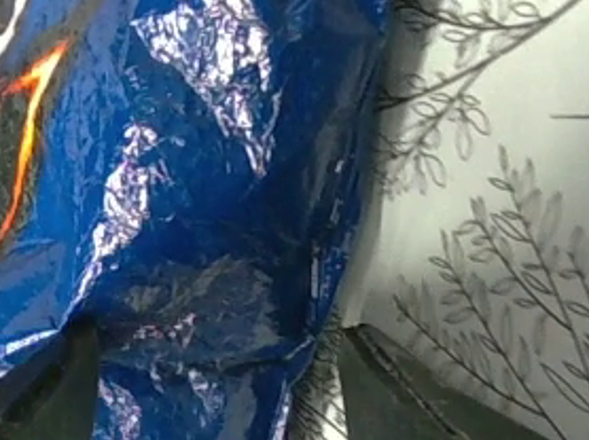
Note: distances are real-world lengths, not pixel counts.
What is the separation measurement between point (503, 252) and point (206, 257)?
0.044m

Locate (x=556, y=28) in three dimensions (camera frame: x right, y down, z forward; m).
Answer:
(0.034, -0.025, 0.112)

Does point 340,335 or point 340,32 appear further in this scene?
point 340,335

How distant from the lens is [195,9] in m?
0.121

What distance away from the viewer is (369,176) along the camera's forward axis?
0.146 m

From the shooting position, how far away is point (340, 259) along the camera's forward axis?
143 mm

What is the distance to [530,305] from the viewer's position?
4.75 inches

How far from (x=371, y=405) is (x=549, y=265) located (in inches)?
1.37

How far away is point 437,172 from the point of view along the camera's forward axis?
133 mm

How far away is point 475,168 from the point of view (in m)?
0.127

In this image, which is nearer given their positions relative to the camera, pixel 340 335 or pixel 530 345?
pixel 530 345

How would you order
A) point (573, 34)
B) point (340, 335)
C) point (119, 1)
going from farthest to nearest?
point (340, 335) > point (119, 1) > point (573, 34)

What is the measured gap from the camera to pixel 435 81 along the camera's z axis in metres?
0.131

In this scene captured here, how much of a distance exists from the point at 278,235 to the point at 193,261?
0.014 meters

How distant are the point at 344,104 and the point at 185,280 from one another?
0.120ft

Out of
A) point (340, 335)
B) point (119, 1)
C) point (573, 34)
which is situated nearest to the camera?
point (573, 34)

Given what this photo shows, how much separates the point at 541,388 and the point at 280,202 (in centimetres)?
4.6

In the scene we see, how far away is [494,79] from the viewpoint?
122 mm

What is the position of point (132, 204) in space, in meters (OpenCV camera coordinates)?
(-0.024, -0.002, 0.124)

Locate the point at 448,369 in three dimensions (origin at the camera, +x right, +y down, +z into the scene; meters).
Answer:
(0.025, 0.024, 0.136)

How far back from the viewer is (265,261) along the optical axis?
0.132 m

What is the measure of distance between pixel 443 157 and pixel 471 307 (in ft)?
0.077
